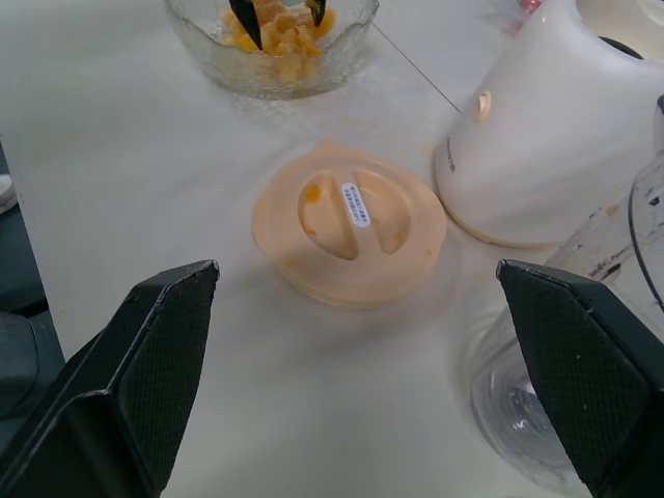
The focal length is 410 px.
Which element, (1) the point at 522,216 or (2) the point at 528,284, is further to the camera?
(1) the point at 522,216

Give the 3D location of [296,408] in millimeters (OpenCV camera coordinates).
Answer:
(-19, 92, 233)

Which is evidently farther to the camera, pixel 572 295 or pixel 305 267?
pixel 305 267

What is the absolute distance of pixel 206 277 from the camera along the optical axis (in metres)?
0.095

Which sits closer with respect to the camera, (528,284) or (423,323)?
(528,284)

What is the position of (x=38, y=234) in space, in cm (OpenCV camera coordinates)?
(-19.1, -0.9, 26.6)

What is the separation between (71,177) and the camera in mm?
292

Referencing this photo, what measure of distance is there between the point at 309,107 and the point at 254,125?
0.058 metres

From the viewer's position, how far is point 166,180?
0.998ft

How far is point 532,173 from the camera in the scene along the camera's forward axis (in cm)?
26.7

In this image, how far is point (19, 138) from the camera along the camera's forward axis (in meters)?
0.303

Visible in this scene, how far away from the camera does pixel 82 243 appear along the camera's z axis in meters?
0.267

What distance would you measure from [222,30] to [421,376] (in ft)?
1.212

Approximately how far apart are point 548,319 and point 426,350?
0.193m

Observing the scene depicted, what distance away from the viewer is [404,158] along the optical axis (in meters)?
0.362

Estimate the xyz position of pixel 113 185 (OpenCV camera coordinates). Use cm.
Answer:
(-15.6, -4.6, 29.4)

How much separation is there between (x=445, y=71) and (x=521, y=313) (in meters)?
0.418

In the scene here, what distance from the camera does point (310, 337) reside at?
10.12 inches

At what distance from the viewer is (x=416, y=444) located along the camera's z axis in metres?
0.235

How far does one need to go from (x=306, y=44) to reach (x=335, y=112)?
80 mm
